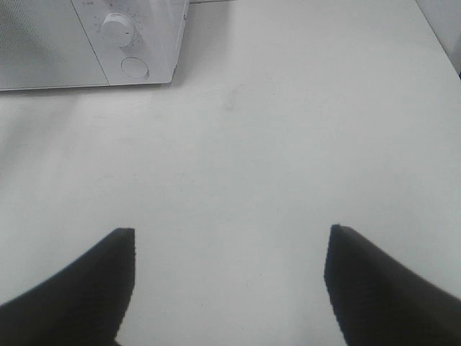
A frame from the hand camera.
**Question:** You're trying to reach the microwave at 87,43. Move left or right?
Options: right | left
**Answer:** left

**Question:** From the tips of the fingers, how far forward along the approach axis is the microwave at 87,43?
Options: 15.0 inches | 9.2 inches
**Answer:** 15.0 inches

